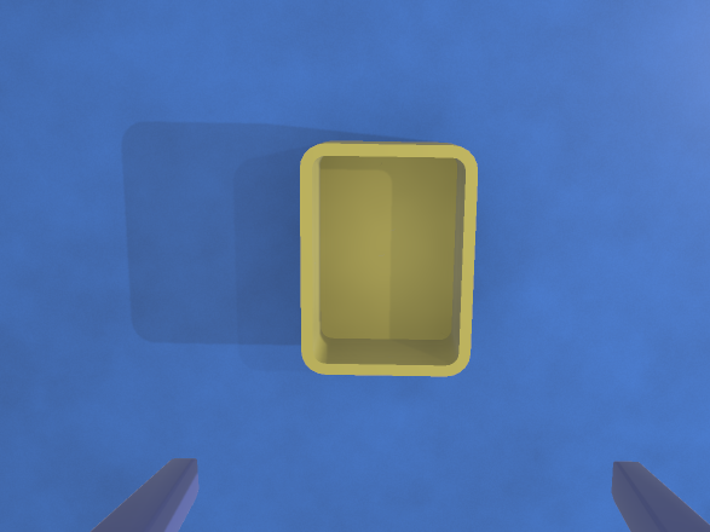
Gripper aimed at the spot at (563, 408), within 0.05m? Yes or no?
No
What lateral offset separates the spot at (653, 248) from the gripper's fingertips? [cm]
From here, 11.9cm to the right.
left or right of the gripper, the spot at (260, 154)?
The spot at (260, 154)? left.
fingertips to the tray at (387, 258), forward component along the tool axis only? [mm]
The tray at (387, 258): 202mm.
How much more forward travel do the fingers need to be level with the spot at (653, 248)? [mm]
208mm along the approach axis.
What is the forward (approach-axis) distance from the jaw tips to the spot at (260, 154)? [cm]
Looks like 20.3cm.
